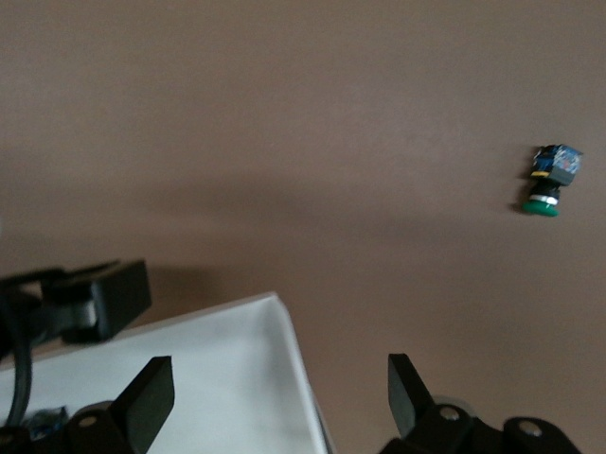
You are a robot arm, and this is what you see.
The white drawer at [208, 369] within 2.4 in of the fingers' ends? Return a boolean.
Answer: False
